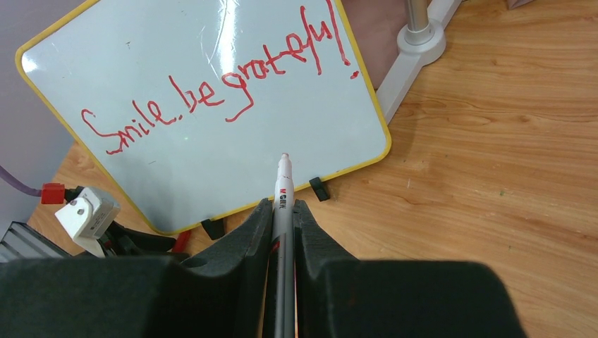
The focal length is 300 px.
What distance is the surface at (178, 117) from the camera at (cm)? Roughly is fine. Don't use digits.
Thirty-five centimetres.
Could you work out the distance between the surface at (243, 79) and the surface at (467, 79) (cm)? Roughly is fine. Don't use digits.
Twenty-seven centimetres.
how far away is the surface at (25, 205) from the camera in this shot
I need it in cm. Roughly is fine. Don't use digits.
Sixty-eight centimetres.
